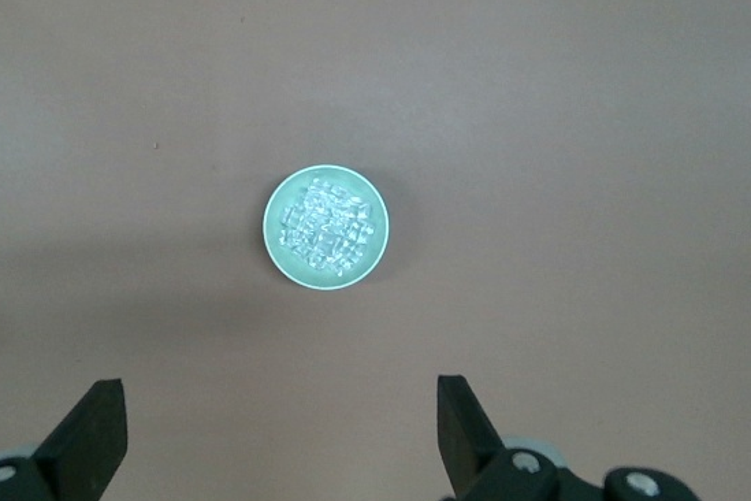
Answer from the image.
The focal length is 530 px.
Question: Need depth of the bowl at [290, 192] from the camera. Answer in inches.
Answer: ~23.4 inches.

